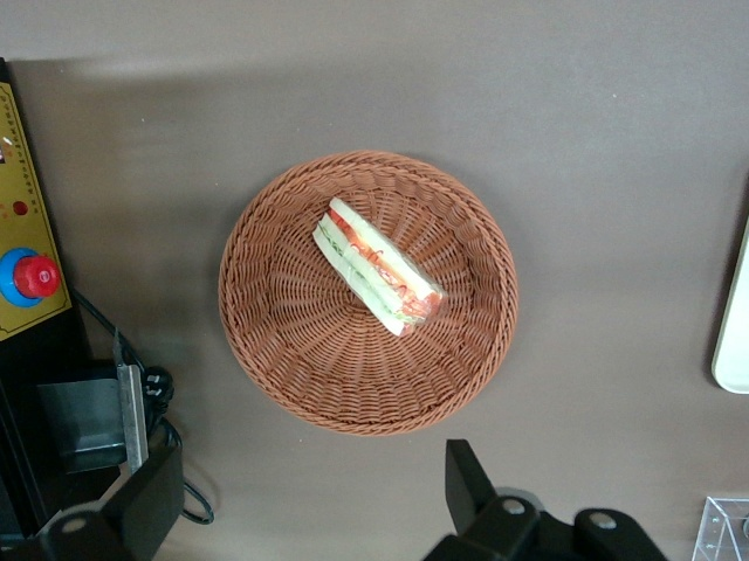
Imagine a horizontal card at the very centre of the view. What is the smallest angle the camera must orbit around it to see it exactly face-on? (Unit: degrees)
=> roughly 17 degrees
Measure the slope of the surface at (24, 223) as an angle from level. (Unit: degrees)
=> roughly 88 degrees
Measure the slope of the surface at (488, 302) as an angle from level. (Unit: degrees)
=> roughly 62 degrees
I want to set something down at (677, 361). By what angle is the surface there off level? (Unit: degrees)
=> roughly 0 degrees
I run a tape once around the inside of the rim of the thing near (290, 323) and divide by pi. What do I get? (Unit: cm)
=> roughly 27.1 centimeters
